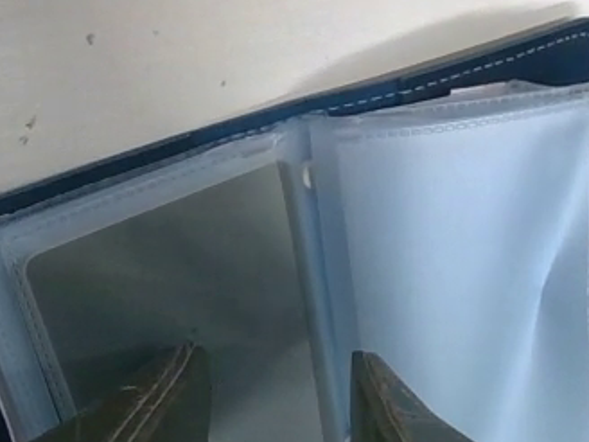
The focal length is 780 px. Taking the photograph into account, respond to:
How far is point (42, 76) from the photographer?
132 millimetres

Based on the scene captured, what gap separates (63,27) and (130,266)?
4.4 centimetres

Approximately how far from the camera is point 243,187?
0.510 feet

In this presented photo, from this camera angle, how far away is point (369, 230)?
15.7cm

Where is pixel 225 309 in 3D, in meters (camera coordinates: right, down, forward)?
(-0.014, 0.019, 0.161)

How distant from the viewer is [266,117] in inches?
6.09

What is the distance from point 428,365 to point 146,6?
0.298ft

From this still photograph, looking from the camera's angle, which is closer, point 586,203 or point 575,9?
point 586,203

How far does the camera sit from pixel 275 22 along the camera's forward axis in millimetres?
151

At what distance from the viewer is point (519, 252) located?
159 mm

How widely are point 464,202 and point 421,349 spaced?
0.033 metres

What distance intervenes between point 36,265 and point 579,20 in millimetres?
134

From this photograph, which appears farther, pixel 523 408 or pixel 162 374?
pixel 523 408

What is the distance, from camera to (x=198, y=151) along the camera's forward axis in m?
0.150

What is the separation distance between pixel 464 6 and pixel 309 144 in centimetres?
4.7

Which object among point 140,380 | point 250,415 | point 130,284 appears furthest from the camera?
point 250,415

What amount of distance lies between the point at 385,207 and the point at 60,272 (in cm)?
6.3

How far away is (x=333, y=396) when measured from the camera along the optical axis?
18.3 centimetres

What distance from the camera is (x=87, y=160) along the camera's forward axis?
0.140 m

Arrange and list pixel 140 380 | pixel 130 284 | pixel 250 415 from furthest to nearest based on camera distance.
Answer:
pixel 250 415, pixel 130 284, pixel 140 380

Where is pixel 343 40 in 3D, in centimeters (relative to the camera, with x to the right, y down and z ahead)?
(1.0, -3.6, 15.9)

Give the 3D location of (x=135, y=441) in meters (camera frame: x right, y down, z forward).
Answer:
(-0.020, 0.027, 0.095)

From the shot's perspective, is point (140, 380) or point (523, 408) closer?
point (140, 380)
